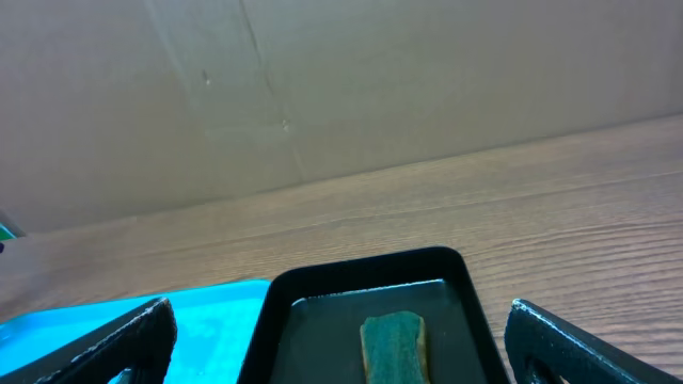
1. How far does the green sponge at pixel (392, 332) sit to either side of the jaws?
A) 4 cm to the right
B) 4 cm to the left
A
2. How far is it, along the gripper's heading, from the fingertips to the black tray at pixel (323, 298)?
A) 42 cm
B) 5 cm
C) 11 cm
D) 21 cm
D
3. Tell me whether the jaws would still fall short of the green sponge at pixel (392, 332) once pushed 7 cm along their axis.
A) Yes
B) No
A
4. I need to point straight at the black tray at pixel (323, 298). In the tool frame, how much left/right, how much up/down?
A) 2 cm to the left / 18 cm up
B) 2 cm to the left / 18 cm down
B
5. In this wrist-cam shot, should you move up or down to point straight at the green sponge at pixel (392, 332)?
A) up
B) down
B
